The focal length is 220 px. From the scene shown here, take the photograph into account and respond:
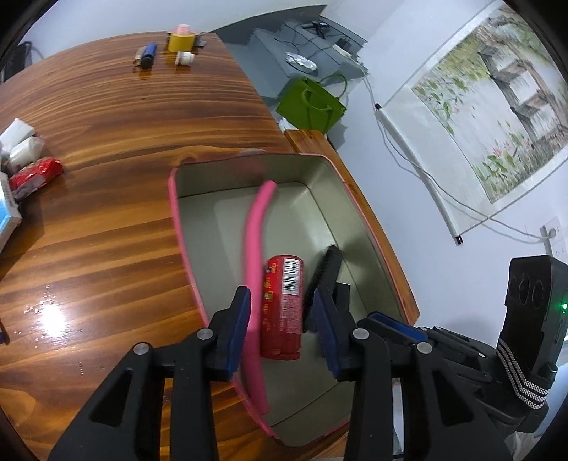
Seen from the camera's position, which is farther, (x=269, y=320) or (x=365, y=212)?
(x=365, y=212)

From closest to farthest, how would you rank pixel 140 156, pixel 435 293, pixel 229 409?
1. pixel 229 409
2. pixel 140 156
3. pixel 435 293

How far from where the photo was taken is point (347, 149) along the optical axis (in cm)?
121.9

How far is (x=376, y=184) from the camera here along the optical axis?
107.9 cm

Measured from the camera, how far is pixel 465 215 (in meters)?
0.67

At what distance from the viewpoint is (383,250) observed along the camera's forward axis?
0.80 meters

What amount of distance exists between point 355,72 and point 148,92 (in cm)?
119.1

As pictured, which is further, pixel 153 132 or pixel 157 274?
pixel 153 132

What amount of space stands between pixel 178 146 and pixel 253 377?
264 millimetres

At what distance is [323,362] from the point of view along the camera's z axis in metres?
0.20

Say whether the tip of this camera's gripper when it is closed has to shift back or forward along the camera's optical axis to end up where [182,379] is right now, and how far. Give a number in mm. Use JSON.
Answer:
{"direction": "back", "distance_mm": 76}

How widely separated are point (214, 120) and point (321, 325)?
0.995 feet

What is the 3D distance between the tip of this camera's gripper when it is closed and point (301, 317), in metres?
0.07

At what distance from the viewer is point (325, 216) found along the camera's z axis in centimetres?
27.2

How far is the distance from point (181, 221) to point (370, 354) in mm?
192

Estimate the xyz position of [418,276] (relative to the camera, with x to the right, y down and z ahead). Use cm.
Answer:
(68.1, 19.6, 91.5)

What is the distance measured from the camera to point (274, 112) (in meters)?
1.15

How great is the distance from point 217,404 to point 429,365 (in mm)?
174

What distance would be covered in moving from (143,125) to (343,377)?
0.33 m

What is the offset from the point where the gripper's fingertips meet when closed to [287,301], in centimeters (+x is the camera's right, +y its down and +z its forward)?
(0.6, 1.9, 4.7)

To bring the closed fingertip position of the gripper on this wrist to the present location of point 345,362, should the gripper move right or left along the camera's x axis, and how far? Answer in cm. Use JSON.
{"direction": "right", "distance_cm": 2.4}

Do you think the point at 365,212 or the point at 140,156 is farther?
the point at 365,212

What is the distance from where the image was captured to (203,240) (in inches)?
7.87

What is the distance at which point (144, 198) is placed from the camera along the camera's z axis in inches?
7.55

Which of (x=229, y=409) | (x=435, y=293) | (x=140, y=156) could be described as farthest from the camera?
(x=435, y=293)

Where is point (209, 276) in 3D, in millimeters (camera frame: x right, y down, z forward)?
(-65, 36, 189)

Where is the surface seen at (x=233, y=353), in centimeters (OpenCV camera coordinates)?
(-1.8, 4.4, 7.3)
